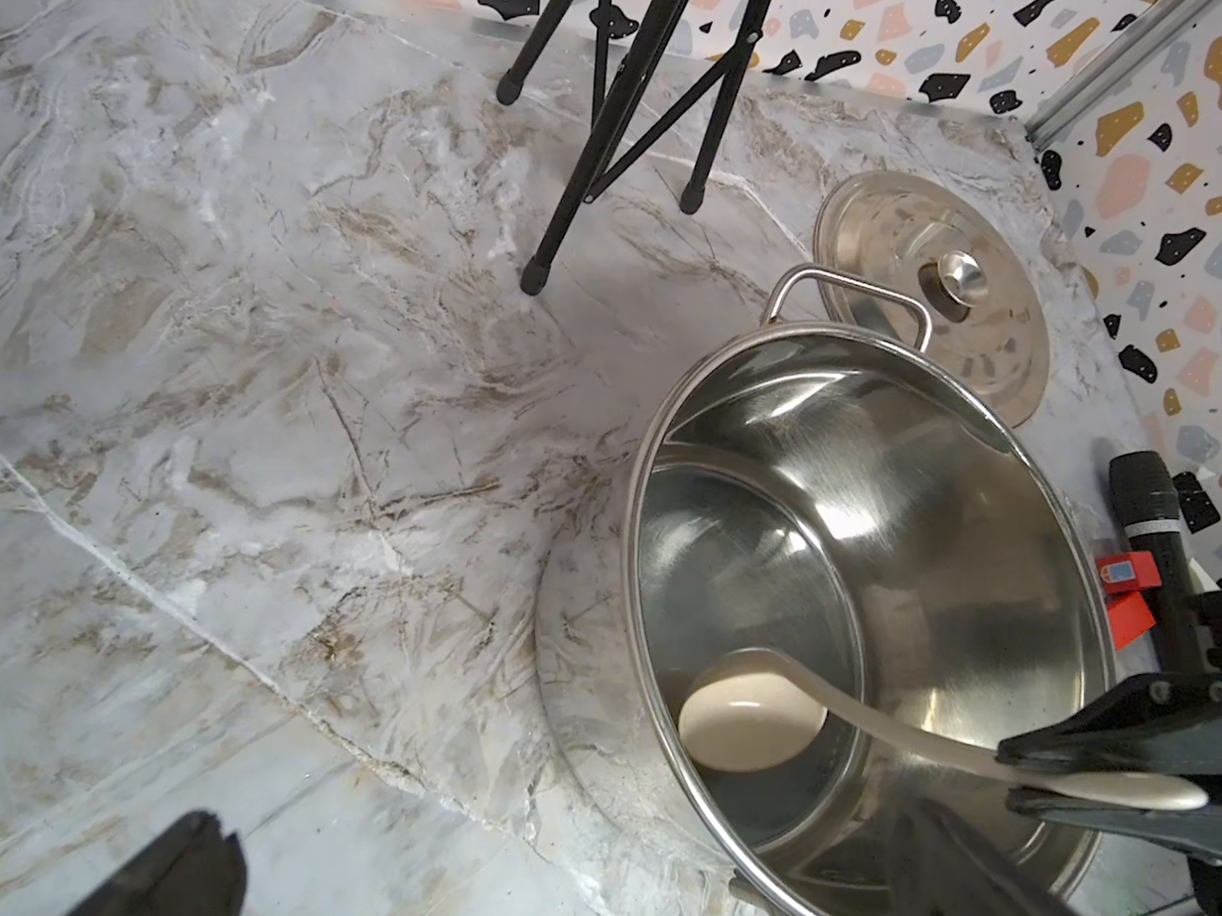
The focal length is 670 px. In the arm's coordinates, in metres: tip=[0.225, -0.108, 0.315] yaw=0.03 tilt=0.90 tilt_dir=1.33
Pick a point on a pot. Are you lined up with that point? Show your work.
Pot: at (861, 481)
Going straight down, the gripper lands at: (387, 779)
Offset right in the image ≈ 0.284 m
Offset up in the image ≈ 0.167 m
Image right, in the arm's axes = (cos(yaw), sin(yaw)) = (cos(0.03), sin(0.03)) = (1.000, 0.030)
Image up, in the arm's axes = (-sin(yaw), cos(yaw)) = (-0.030, 1.000)
Move = offset right × image right + offset up × image up = 0.284 × (1.000, 0.030) + 0.167 × (-0.030, 1.000) = (0.279, 0.176) m
New position = tip + move = (0.225, -0.108) + (0.279, 0.176) = (0.504, 0.068) m
Distance to move = √(0.279² + 0.176²) = 0.330 m
Lined up (within 0.02 m)? 0.330 ≥ 0.02, so no
